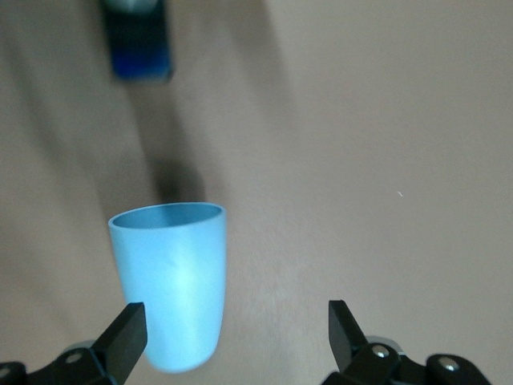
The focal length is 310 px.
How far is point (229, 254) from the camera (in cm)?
26.3
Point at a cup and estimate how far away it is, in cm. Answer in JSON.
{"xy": [168, 246], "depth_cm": 17.3}
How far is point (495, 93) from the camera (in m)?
0.30
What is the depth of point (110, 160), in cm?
24.0
